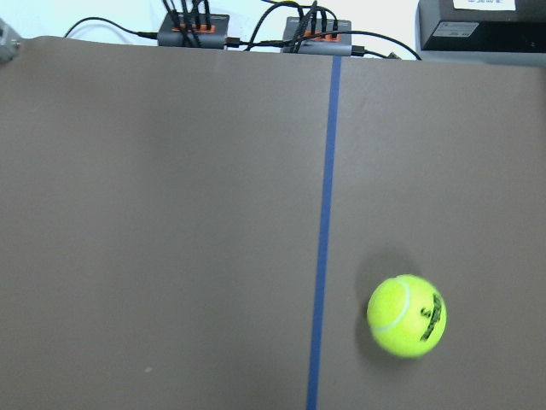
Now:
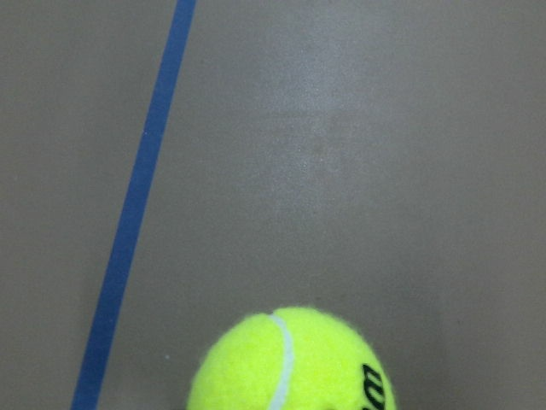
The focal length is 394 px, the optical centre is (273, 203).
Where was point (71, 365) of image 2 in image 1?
[309, 304]
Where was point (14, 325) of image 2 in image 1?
[283, 290]
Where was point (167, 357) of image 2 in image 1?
[348, 299]
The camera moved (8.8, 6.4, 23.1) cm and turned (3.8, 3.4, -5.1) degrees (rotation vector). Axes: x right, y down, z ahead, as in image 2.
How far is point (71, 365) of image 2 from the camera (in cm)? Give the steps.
Same point in image 1: (309, 304)
Lens distortion: small
Corrected for the turn = (309, 304) rotated by (-3.8, -3.4, 5.1) degrees = (276, 334)
Shift in x = 276 − 71 = 205 px
Pixels from centre = 276 − 273 = 3 px
Depth = (focal length × move right − pixels from centre × move ahead) / shift = (394 × 8.8 − 3 × 23.1) / 205 = (3467.2 − 69.3) / 205 = 3397.9 / 205 = 16.6 cm
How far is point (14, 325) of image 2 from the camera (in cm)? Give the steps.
Same point in image 1: (283, 290)
Lens distortion: small
Corrected for the turn = (283, 290) rotated by (-3.8, -3.4, 5.1) degrees = (251, 317)
Shift in x = 251 − 14 = 237 px
Pixels from centre = 251 − 273 = -22 px
Depth = (focal length × move right − pixels from centre × move ahead) / shift = (394 × 8.8 − (-22) × 23.1) / 237 = (3467.2 − (-508.2)) / 237 = 3975.4 / 237 = 16.8 cm
